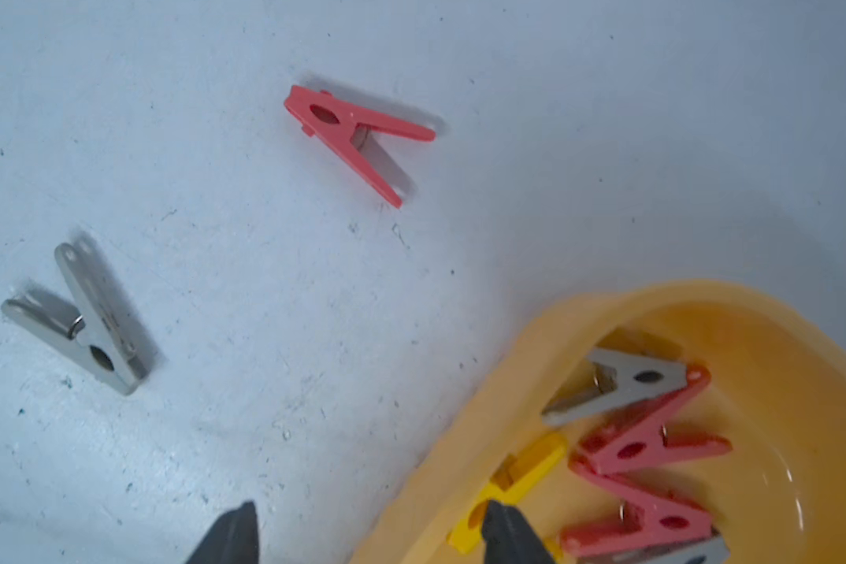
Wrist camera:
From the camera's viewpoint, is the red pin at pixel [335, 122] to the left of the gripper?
Yes.
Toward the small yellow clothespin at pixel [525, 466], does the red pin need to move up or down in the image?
Down.
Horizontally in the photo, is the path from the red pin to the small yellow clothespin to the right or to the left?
Right.
